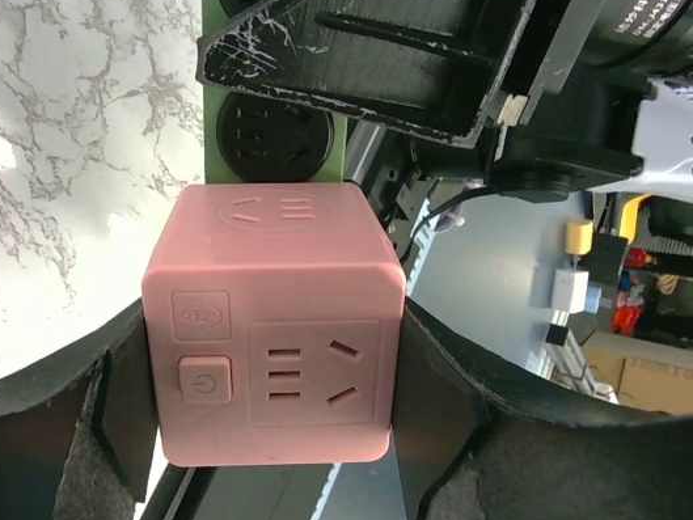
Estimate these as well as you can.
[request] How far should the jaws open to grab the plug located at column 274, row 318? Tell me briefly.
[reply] The estimated width of the plug located at column 274, row 318 is 5.7 cm.
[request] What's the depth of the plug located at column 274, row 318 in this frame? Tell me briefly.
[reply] From the lens, the plug located at column 274, row 318 is about 11.4 cm away.
